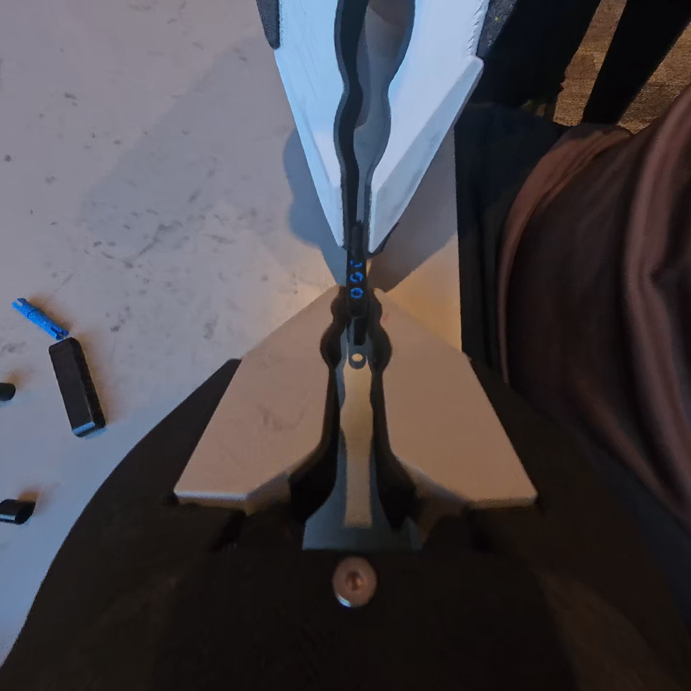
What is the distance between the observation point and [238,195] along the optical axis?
170 millimetres

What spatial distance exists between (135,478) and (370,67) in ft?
0.692

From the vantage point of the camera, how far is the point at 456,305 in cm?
15.7

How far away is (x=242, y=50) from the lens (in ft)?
0.614

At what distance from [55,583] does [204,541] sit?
2.0cm

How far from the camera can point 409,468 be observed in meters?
0.069

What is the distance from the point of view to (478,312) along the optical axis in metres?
0.247

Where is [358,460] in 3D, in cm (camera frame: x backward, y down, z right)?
(-14.6, 4.4, 0.6)

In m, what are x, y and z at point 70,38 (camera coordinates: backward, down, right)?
(-0.189, -0.161, -0.143)

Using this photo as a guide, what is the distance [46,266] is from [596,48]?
1.470m

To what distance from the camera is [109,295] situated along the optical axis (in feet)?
0.527

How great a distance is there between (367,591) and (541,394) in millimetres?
185

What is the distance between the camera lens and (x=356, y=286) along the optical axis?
0.131 meters

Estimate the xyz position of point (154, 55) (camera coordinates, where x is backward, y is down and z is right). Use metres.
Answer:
(-0.187, -0.151, -0.098)

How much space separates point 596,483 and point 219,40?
25.0 centimetres

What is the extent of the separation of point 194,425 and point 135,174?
151 mm

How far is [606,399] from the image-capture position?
0.165 metres

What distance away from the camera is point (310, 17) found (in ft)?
0.338
